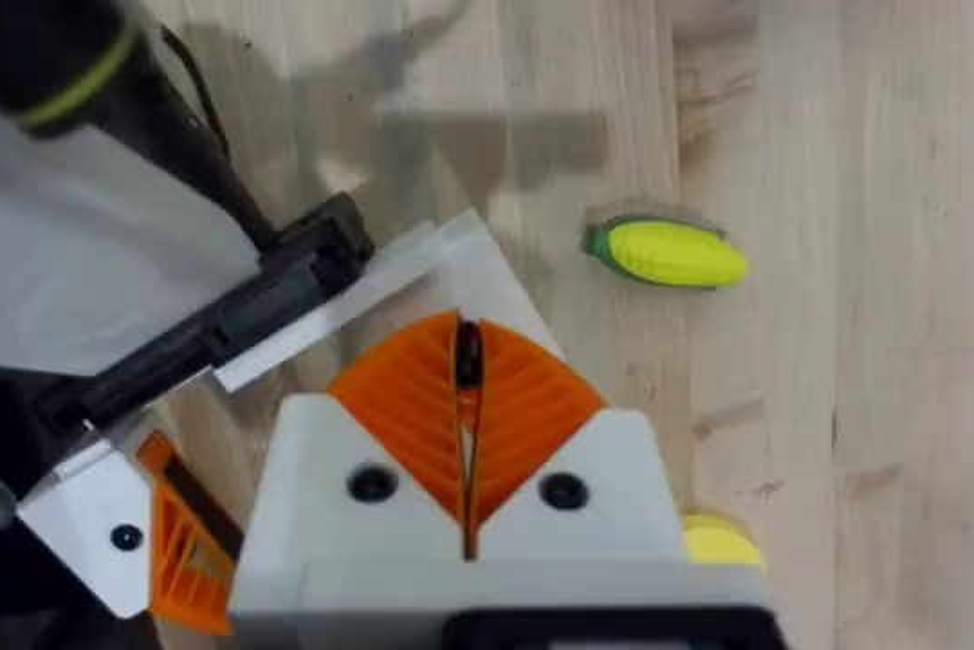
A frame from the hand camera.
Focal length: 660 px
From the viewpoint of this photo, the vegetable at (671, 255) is 35.4 cm away.
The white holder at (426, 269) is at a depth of 18.5 cm.
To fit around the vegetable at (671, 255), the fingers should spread 3.7 cm.
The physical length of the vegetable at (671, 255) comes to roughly 9.1 cm.
